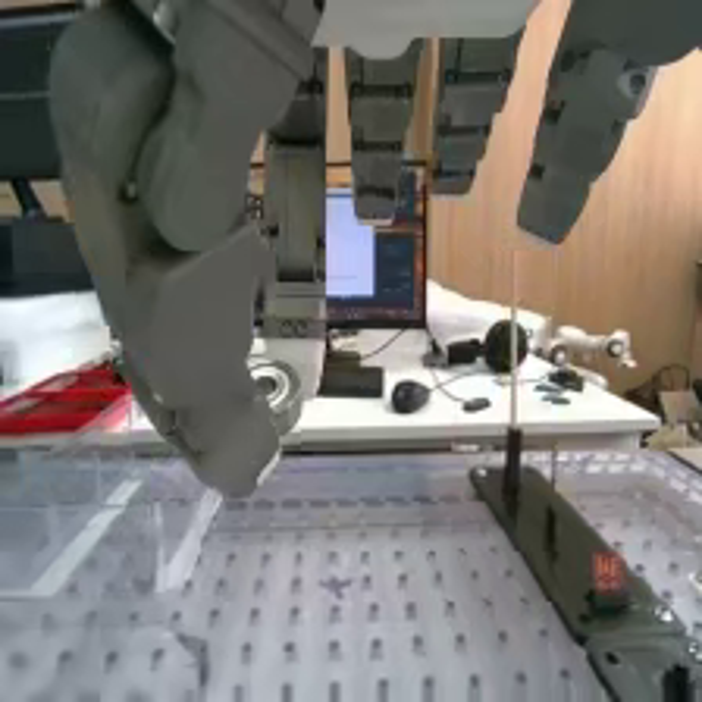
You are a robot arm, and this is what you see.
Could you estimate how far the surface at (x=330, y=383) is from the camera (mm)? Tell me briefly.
The camera depth at the surface at (x=330, y=383) is 915 millimetres.
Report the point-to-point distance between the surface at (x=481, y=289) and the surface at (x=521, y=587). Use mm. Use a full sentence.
From the surface at (x=481, y=289) to the surface at (x=521, y=587) it is 2517 millimetres.
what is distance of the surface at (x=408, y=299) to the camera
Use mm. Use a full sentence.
The photo places the surface at (x=408, y=299) at a depth of 1085 millimetres.
